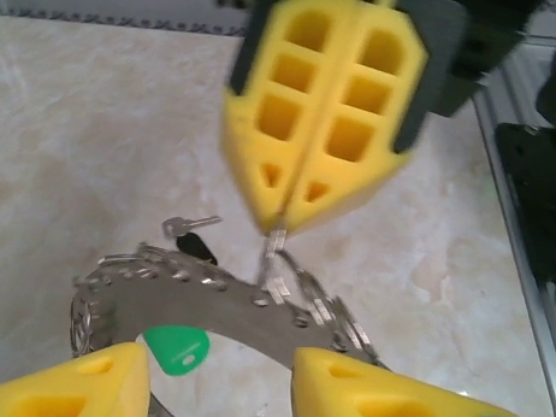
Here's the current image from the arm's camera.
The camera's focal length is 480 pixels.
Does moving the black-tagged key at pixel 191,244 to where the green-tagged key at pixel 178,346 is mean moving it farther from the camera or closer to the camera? closer
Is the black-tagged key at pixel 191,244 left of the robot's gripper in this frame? yes
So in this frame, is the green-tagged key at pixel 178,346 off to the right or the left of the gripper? left
